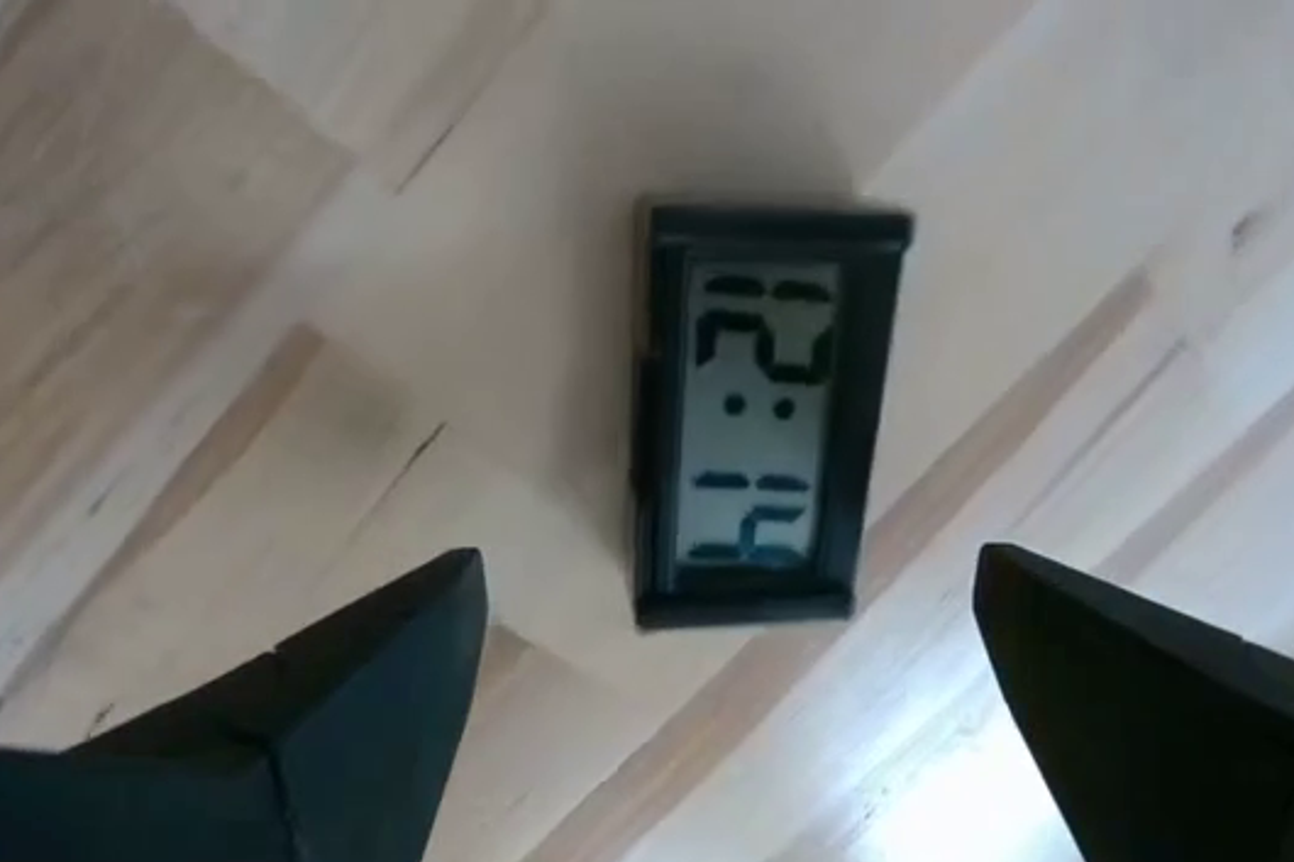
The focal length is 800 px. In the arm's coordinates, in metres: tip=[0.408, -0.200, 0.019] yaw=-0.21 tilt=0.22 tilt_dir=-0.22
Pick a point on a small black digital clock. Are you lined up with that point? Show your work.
Small black digital clock: at (760, 418)
Going straight down, the gripper lands at: (734, 548)
Offset right in the image ≈ 0.004 m
Offset up in the image ≈ 0.020 m
Image right, in the arm's axes = (cos(yaw), sin(yaw)) = (cos(-0.21), sin(-0.21)) = (0.978, -0.208)
Image up, in the arm's axes = (-sin(yaw), cos(yaw)) = (0.208, 0.978)
Move = offset right × image right + offset up × image up = 0.004 × (0.978, -0.208) + 0.020 × (0.208, 0.978) = (0.008, 0.019) m
Goal = tip + move = (0.408, -0.200) + (0.008, 0.019) = (0.416, -0.181) m
Distance to move = √(0.008² + 0.019²) = 0.021 m
Lined up (within 0.02 m)? 0.021 ≥ 0.02, so no
